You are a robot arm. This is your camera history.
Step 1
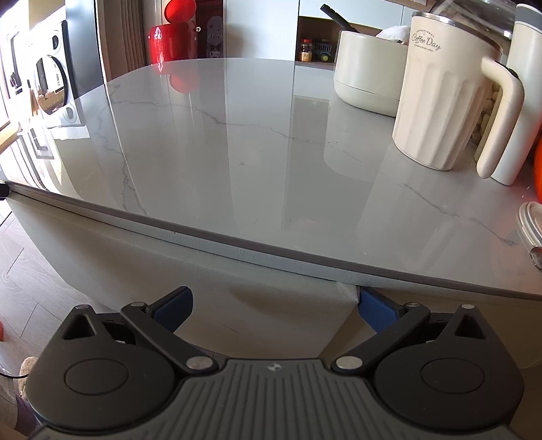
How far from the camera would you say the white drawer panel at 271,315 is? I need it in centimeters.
13.5 cm
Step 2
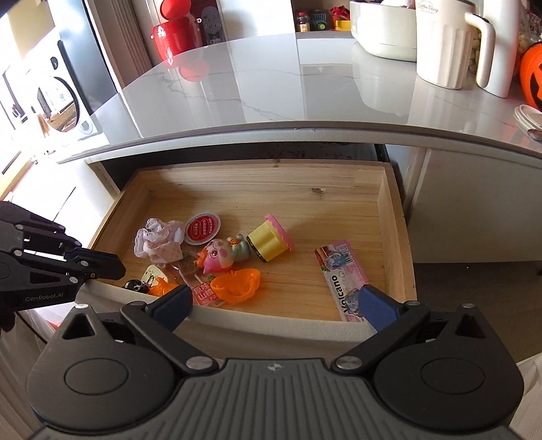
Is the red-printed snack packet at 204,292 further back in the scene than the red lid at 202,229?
No
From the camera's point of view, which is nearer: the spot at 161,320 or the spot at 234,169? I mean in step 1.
The spot at 161,320
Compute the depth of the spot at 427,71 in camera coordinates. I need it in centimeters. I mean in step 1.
15.8 cm
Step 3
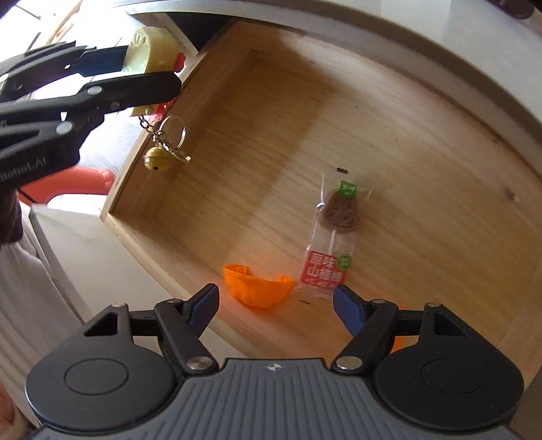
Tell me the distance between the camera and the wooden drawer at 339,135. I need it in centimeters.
23.5 cm
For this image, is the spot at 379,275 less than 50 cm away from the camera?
Yes
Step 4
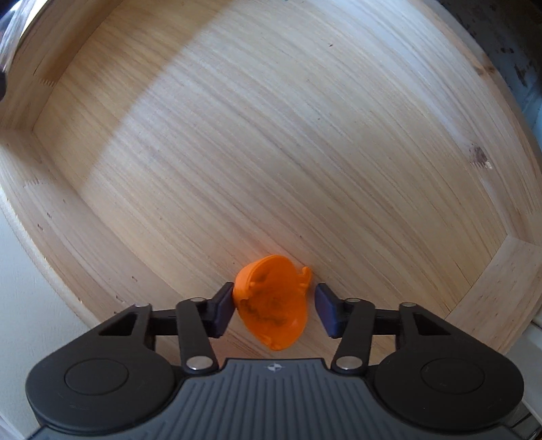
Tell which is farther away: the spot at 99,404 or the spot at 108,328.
The spot at 108,328
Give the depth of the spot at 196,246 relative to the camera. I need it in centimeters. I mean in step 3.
26.9 cm
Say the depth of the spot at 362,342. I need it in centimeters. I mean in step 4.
6.4 cm
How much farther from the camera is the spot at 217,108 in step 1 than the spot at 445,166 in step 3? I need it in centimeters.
4.6 cm
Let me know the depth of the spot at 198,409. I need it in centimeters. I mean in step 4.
3.7 cm
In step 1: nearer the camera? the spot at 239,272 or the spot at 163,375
The spot at 163,375
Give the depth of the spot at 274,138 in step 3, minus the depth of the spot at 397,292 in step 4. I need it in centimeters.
10.4 cm
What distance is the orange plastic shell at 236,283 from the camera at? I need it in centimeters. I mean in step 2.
28.3 cm
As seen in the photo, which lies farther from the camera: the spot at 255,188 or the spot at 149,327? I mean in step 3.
The spot at 255,188
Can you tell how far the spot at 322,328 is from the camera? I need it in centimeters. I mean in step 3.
22.3 cm
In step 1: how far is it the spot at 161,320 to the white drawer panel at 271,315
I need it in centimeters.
6.5 cm
